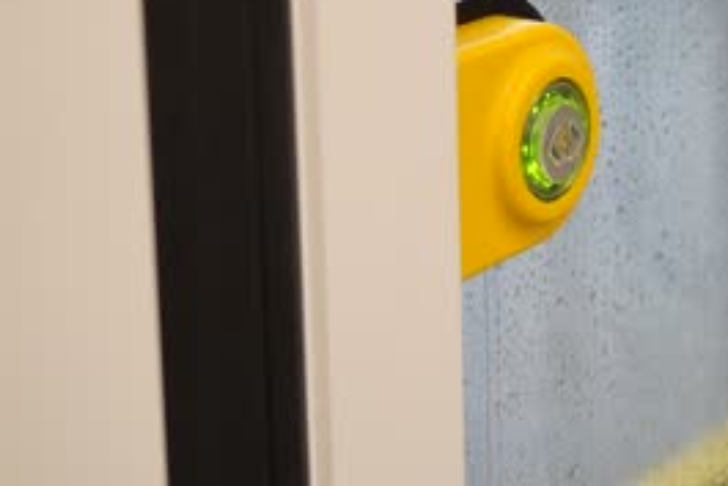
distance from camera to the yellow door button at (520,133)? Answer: around 76.8 cm
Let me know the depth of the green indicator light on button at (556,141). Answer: around 79.7 cm
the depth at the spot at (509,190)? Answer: around 77.0 cm
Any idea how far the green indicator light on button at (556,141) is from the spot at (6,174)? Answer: around 23.7 cm
